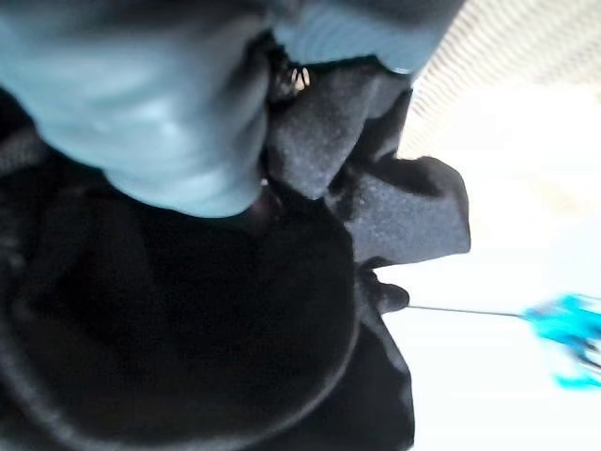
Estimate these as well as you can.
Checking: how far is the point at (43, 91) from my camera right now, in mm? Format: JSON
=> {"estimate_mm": 40}
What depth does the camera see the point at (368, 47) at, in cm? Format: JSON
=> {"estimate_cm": 5.8}
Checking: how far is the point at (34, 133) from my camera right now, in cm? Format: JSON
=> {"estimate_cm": 7.1}
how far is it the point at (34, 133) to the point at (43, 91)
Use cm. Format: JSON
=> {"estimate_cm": 4.2}
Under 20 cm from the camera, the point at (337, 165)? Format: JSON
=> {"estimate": true}
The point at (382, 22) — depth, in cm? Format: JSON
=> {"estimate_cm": 5.6}
